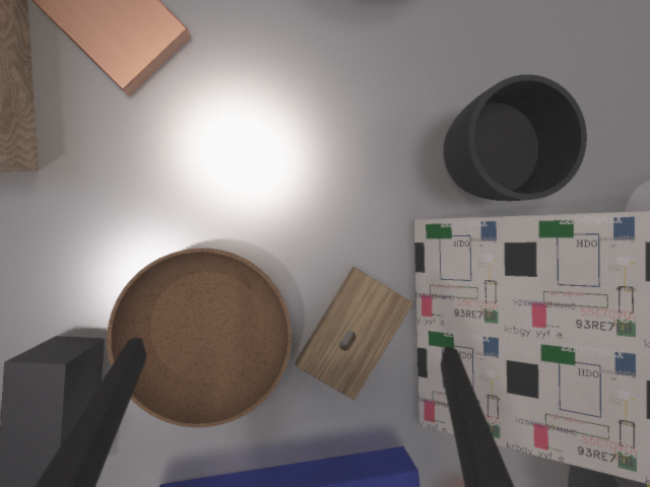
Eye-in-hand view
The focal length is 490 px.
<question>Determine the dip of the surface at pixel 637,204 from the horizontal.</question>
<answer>86°</answer>
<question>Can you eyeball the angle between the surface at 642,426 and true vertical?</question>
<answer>45°</answer>
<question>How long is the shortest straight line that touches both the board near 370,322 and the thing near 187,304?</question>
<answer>1.3 centimetres</answer>
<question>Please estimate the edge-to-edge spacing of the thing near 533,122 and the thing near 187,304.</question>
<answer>10.8 centimetres</answer>
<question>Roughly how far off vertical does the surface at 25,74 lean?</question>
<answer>0°</answer>
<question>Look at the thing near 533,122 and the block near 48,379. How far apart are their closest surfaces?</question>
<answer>20.0 centimetres</answer>
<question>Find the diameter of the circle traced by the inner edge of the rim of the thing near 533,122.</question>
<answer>5.3 centimetres</answer>
